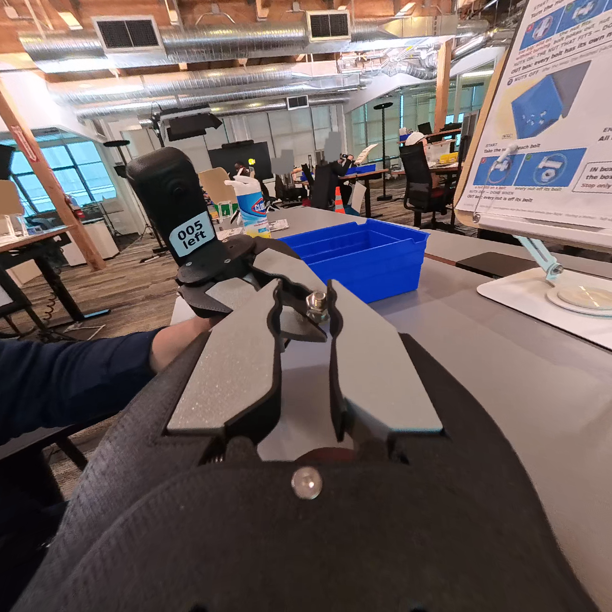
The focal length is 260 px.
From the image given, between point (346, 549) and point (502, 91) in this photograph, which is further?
point (502, 91)

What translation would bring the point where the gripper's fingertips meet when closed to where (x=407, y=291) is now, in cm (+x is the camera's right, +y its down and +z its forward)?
(18.5, -1.2, 31.5)

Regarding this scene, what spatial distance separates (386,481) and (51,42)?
16.933 ft

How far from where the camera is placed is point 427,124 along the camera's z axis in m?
4.782

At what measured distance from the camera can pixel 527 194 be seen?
31.5 cm

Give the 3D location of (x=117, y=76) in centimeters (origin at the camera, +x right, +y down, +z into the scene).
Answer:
(-318.1, -386.4, 433.2)

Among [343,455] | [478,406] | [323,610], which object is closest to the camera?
[323,610]

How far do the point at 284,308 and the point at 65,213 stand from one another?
5.502m

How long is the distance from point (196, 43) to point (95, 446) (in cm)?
468.5

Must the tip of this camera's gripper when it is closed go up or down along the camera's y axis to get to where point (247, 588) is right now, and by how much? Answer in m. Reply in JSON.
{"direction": "down", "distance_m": 0.056}

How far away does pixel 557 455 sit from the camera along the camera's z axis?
0.657 ft

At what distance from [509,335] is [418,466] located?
0.361 m

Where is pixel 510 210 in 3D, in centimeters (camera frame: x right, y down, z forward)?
(26.3, -12.3, 33.0)

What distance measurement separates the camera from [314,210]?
1552mm

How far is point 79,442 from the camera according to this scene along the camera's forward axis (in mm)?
1273

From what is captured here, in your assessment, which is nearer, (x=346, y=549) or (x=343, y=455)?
(x=346, y=549)

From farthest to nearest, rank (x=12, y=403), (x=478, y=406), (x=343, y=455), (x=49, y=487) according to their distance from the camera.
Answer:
(x=49, y=487), (x=12, y=403), (x=343, y=455), (x=478, y=406)

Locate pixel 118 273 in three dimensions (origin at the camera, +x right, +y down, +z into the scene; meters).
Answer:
(-2.989, -0.525, 4.084)

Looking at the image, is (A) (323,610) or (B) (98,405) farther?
(B) (98,405)

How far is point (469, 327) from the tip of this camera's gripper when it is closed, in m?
0.307

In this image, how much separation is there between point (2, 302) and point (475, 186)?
105.1 centimetres

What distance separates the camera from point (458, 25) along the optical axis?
171.01 inches

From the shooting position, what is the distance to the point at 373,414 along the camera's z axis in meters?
0.066

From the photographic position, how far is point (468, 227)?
3.216 meters

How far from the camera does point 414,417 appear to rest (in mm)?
66

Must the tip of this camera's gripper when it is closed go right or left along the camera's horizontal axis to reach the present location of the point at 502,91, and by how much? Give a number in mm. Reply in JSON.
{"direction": "right", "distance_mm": 263}

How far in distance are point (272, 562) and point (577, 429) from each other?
297 mm
